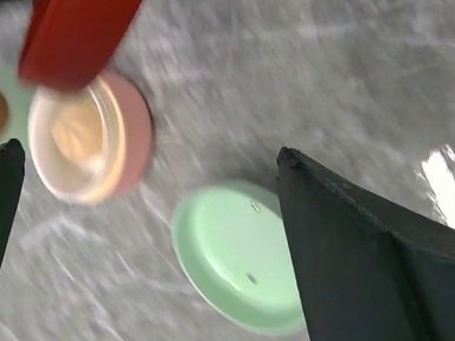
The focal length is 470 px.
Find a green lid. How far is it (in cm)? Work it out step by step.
Location: (229, 233)
Opposite edges: (217, 184), (250, 329)
Span in pixels = √((250 - 217)² + (329 - 184)²) = 149 px
True span ≈ 11.0 cm
Depth = focal length · true span / span in pixels = 470 · 11.0 / 149 = 34.7 cm
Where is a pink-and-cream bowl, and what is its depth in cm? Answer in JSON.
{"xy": [91, 136], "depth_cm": 41.1}
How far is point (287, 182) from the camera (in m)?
0.141
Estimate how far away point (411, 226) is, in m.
0.085
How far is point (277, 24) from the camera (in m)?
0.333
